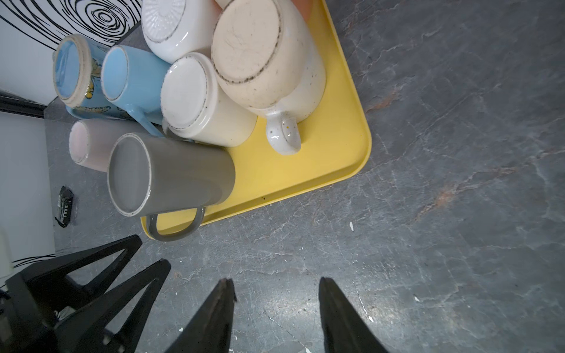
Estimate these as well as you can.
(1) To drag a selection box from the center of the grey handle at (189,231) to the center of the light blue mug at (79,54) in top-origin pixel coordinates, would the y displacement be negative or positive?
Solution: negative
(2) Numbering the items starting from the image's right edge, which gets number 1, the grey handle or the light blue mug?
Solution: the grey handle
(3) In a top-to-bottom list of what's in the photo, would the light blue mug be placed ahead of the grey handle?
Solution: yes
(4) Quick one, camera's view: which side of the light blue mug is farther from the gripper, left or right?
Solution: left
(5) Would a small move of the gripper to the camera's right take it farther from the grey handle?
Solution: yes
